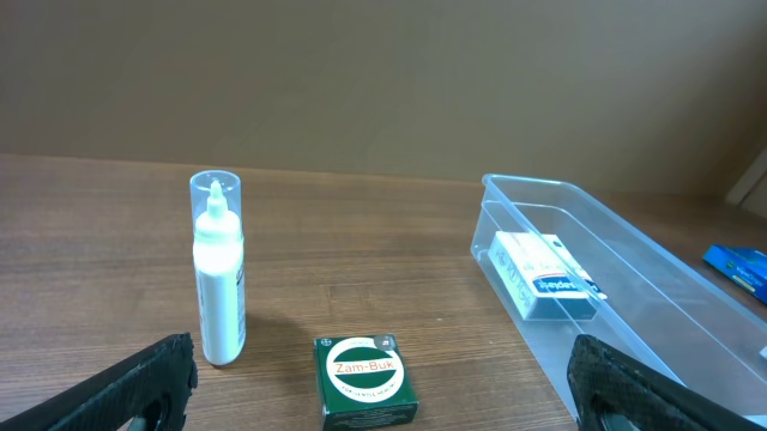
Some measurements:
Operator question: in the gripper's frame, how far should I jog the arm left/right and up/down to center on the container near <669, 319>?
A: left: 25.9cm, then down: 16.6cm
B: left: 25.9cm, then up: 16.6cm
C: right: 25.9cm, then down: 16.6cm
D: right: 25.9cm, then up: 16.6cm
C
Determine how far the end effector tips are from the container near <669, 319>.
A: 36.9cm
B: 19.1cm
A
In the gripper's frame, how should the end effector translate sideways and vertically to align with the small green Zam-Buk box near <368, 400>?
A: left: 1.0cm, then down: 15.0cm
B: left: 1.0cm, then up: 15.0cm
A
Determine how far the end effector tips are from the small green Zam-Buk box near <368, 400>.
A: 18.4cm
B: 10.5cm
A
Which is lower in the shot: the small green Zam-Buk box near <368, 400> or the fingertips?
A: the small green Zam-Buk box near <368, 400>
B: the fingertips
A
